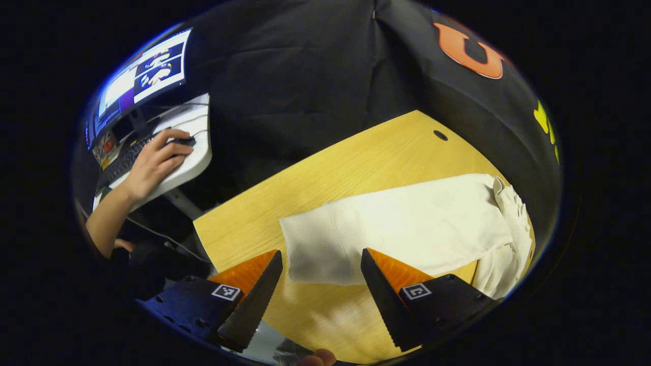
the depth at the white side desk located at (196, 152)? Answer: 224 mm.
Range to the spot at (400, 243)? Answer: 171 mm.
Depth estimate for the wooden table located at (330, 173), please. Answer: 229 mm.
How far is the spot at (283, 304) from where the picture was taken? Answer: 121 mm.
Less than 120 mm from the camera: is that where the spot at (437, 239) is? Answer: Nope.
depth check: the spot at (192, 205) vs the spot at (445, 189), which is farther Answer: The spot at (192, 205).
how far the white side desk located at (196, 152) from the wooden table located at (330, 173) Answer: 251 mm.
